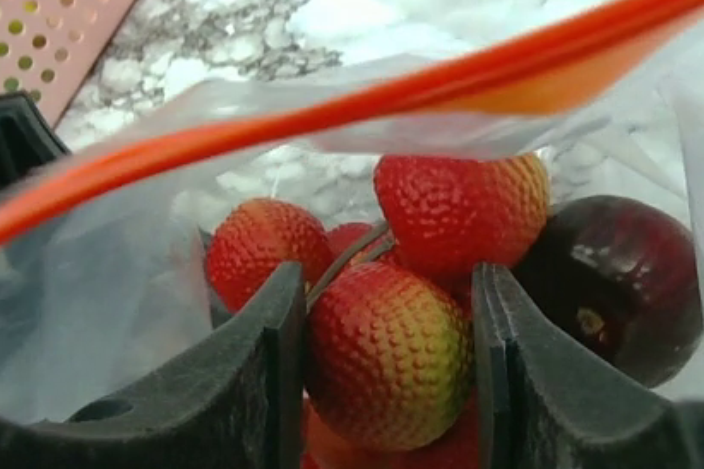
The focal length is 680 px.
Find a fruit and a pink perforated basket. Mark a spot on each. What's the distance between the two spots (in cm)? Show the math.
Fruit: at (391, 339), depth: about 12.0 cm
Pink perforated basket: at (52, 0), depth: about 38.7 cm
Difference in the image plane: about 25.2 cm
Depth difference = 38.7 - 12.0 = 26.7 cm
Total distance = sqrt(difference in the image plane^2 + depth difference^2) = sqrt(25.2^2 + 26.7^2) = 36.7 cm
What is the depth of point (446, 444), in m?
0.131
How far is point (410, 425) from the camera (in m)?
0.122
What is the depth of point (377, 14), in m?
0.345
